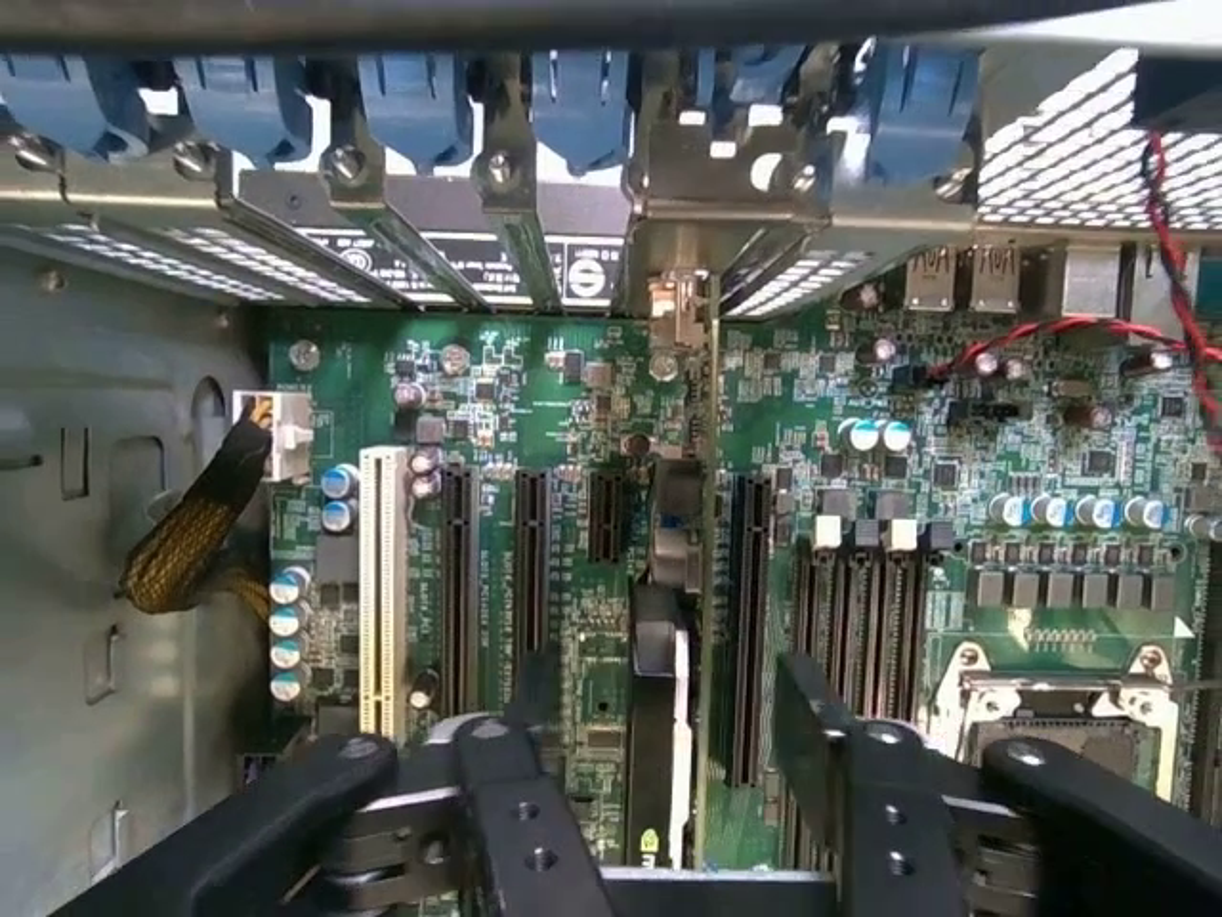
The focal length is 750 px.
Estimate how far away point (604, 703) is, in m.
0.218
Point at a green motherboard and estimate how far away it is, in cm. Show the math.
Location: (1007, 593)
Edge pixels: (313, 590), (1206, 586)
Apparent span = √((1206 − 313)² + (590 − 586)²) = 893 px
Real span ≈ 26.3 cm
Depth = focal length × real span ÷ apparent span = 750 × 26.3 ÷ 893 = 22.1 cm
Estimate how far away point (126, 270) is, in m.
0.138
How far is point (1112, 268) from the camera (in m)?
0.185
